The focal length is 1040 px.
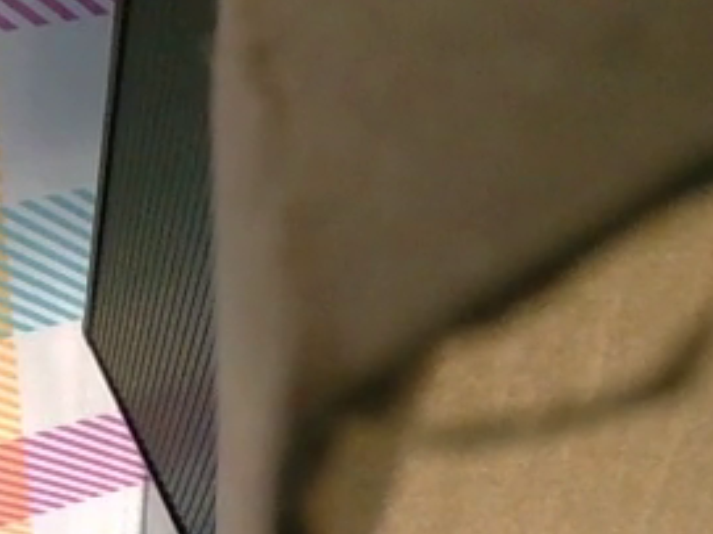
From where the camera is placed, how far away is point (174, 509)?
1.241ft

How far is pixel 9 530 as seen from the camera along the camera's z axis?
2.055 ft

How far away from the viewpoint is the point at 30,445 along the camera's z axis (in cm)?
57.8

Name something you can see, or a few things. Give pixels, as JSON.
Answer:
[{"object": "box", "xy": [645, 393]}]

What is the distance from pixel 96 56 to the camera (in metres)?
0.43

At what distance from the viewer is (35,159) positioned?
443 millimetres

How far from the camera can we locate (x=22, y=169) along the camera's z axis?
0.44 meters

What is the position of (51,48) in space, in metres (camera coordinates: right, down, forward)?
(-0.122, -0.087, 0.411)

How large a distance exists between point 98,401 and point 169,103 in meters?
0.34

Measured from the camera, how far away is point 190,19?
0.26 meters

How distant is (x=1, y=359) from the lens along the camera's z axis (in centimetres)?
51.6

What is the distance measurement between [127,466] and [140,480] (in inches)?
0.78

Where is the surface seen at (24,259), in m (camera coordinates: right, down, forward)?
(-0.158, -0.004, 0.480)
